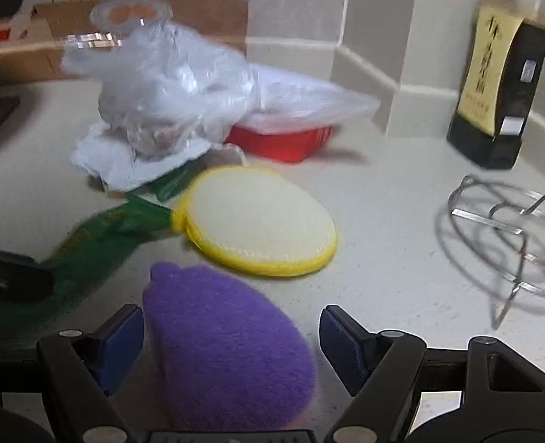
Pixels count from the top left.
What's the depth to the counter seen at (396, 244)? 31.5 centimeters
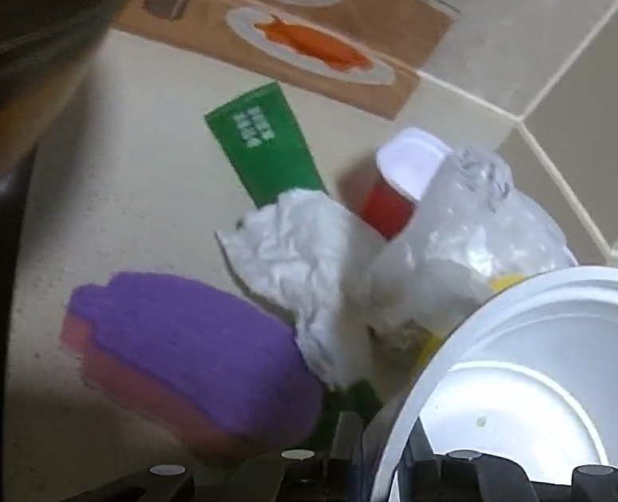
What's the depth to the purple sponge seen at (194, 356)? 23.7 centimeters
